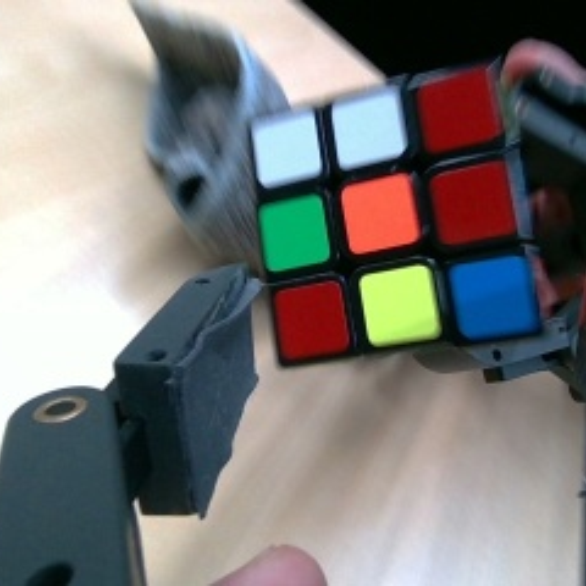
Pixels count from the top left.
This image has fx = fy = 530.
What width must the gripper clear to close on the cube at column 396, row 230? About 7.3cm.
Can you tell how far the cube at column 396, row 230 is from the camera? 14.4cm.
